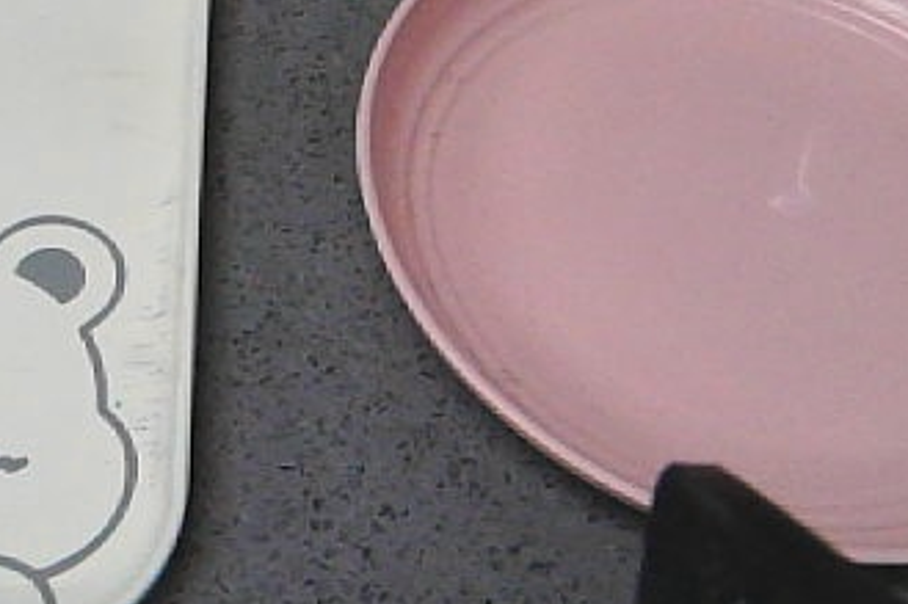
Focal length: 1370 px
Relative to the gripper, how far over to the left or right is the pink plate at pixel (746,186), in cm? Right 12.7 cm
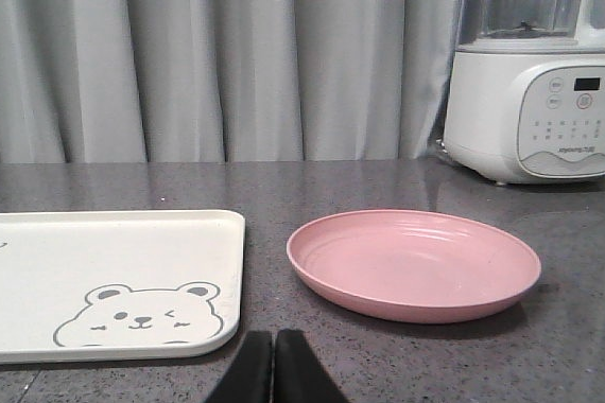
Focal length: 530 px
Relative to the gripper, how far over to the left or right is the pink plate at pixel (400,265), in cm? Right 11.2 cm
